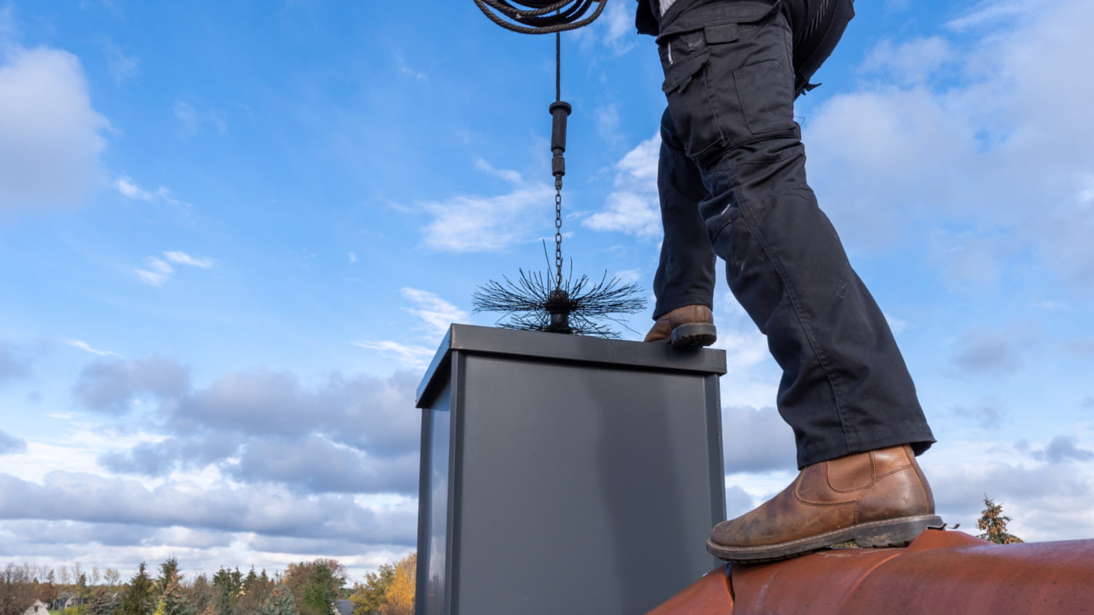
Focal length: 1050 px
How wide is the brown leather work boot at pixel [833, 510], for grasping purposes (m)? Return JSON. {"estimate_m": 0.11}
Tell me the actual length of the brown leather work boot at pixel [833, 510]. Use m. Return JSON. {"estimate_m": 0.30}
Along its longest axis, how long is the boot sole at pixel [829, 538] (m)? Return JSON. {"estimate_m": 0.30}
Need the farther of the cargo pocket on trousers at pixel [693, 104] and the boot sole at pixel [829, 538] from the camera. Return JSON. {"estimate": "cargo pocket on trousers"}
